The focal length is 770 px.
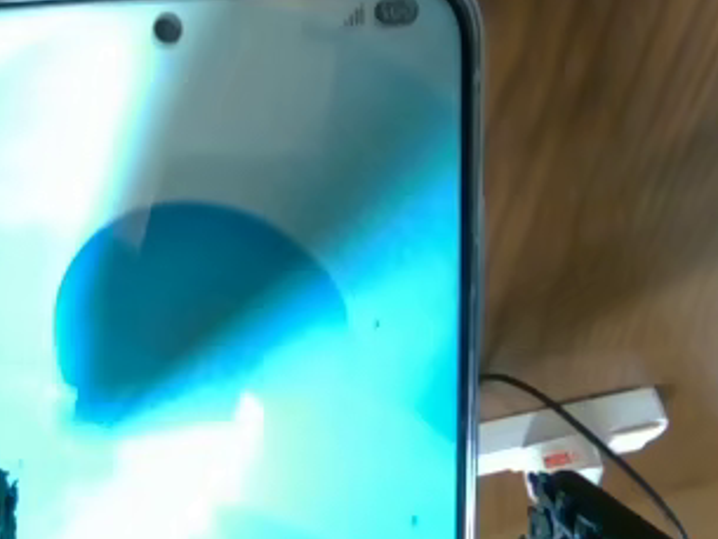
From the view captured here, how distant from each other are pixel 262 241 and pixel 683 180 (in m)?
0.280

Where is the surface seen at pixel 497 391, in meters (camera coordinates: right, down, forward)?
(0.089, 0.080, 0.517)

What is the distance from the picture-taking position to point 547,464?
0.538 m

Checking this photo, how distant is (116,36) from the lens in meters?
0.083

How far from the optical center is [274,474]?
0.102 meters

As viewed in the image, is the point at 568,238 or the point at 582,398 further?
the point at 582,398

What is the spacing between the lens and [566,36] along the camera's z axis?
23.9cm

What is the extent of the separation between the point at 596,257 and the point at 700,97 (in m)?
0.110

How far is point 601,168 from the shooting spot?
1.011ft

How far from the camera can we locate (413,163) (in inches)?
3.40

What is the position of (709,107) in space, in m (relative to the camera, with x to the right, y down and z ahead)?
(0.124, -0.058, 0.287)

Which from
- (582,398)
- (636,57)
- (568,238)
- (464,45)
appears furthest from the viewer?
(582,398)

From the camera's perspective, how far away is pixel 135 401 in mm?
99

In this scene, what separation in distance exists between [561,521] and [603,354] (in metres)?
0.424

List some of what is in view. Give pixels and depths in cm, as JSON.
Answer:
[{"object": "socket", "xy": [625, 420], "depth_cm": 56.0}, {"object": "phone", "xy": [205, 243], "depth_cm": 9.1}]

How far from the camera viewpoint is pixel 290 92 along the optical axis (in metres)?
0.084

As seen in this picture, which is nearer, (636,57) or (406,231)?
(406,231)

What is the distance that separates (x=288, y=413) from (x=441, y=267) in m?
0.027
